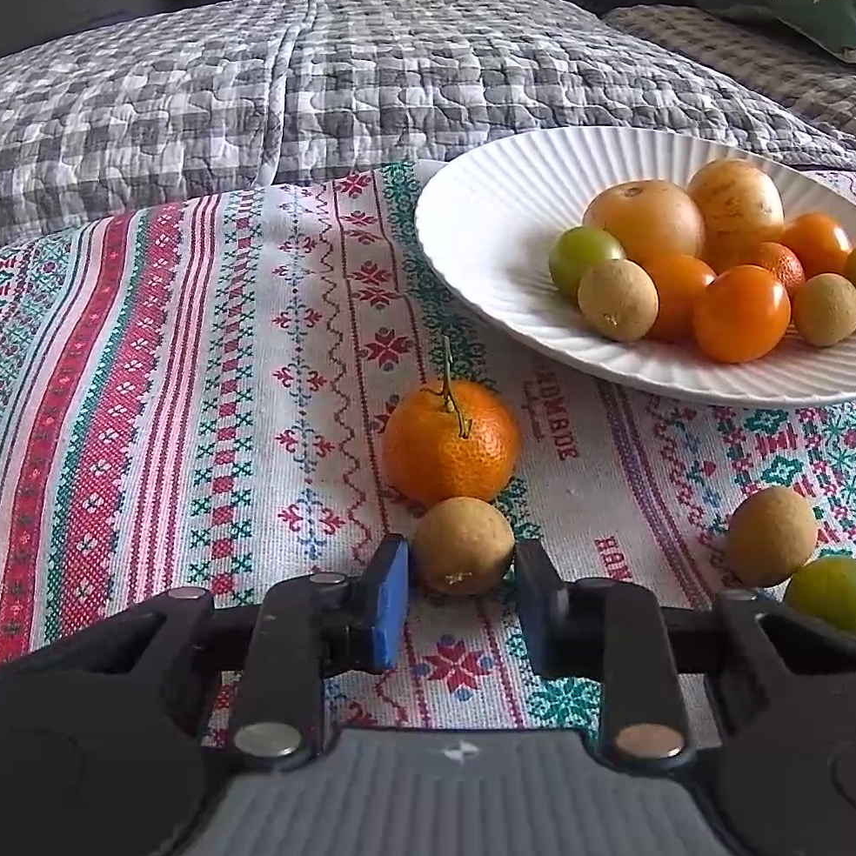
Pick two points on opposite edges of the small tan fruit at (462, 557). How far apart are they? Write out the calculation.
Real span ≈ 2.5 cm
Endpoints: (462, 497), (462, 595)
Span in the image = 595 − 497 = 98 px
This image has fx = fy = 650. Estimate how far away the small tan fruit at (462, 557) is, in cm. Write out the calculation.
Distance from the camera = focal length × real span / span in the image = 650 × 2.5 / 98 = 16.6 cm
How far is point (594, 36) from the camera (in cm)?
44.8
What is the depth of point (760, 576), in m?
0.16
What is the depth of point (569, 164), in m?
0.30
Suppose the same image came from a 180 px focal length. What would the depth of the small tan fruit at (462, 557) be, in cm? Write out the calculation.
Distance from the camera = focal length × real span / span in the image = 180 × 2.5 / 98 = 4.6 cm
